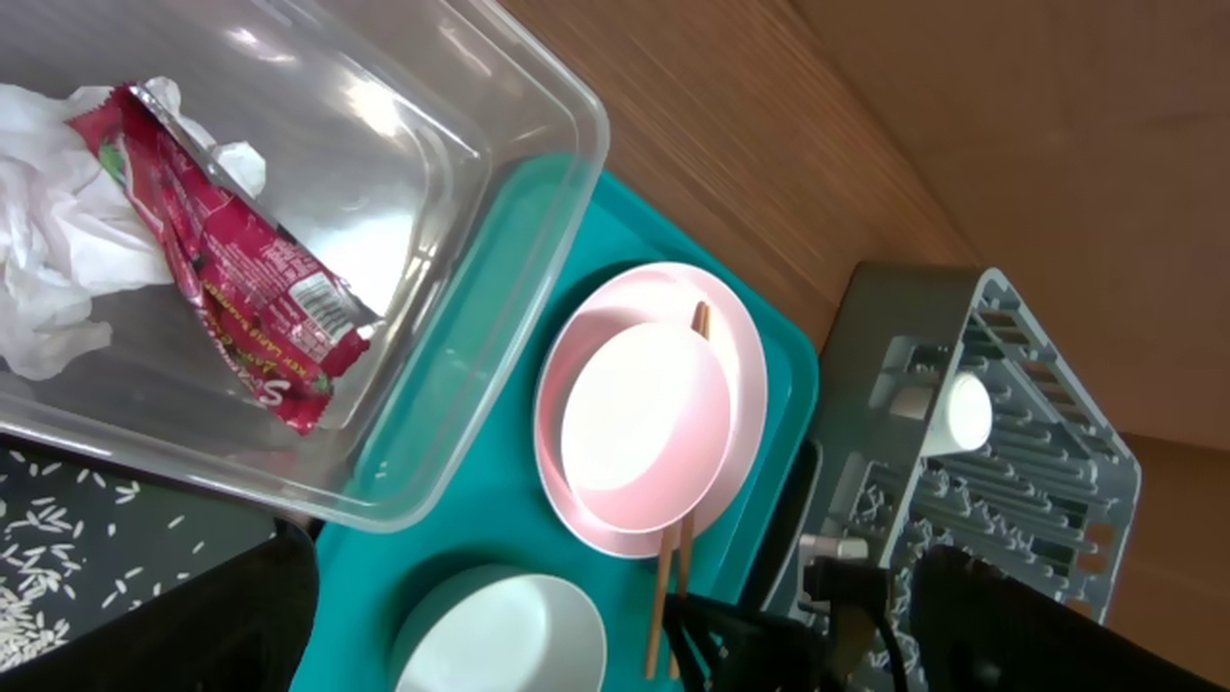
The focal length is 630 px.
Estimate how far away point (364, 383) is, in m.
0.301
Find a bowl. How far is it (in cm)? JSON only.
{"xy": [646, 410], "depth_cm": 40.1}
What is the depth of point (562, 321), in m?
0.368
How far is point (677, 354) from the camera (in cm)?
40.6
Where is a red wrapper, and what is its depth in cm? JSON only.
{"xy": [275, 304], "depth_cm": 26.2}
